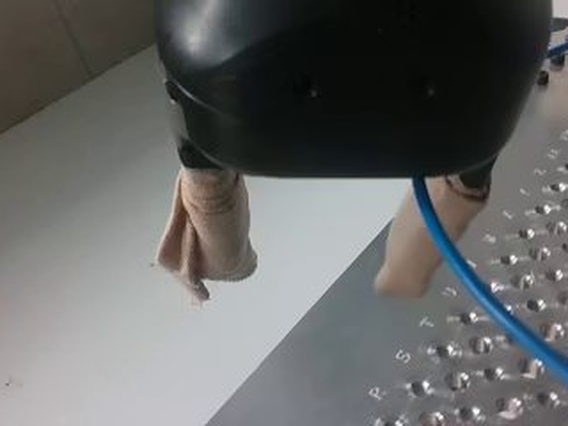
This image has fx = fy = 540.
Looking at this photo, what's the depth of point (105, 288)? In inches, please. Looks like 51.6 in.
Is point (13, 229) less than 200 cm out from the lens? Yes.
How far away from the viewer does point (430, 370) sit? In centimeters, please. Roughly 21.2 cm.
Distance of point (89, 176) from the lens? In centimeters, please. That's 174.2 cm.
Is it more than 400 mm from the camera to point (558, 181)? No.
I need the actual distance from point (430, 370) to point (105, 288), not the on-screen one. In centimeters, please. I'd say 120.8 cm.
